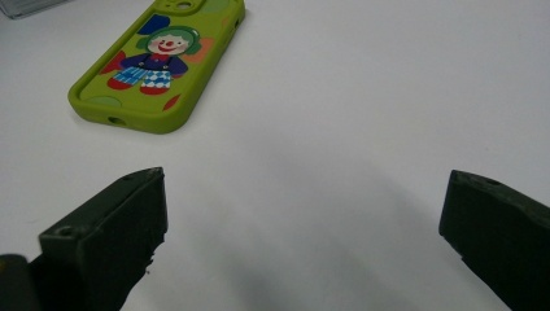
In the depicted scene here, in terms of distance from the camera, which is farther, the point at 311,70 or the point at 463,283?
the point at 311,70

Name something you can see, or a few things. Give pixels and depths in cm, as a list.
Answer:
- green phone case (158, 64): 18.5 cm

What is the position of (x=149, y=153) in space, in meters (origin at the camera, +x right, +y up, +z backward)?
(-0.071, 0.002, -0.160)

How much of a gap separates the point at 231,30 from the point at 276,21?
0.043m

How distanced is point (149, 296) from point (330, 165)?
0.344ft

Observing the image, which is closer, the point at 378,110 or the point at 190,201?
the point at 190,201

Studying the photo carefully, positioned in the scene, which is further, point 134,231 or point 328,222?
point 328,222

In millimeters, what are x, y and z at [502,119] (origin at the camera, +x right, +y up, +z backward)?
(136, 22, -167)

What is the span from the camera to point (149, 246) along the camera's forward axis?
0.076 m

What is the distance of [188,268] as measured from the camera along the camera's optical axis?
124 mm

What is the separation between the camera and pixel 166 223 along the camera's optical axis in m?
0.085

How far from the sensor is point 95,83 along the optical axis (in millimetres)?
176

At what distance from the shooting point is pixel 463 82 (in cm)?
18.6

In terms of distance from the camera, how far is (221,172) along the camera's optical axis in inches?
5.97

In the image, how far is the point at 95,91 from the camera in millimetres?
172

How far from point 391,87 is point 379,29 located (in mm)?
69

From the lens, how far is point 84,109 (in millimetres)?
165

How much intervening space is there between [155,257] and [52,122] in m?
0.120
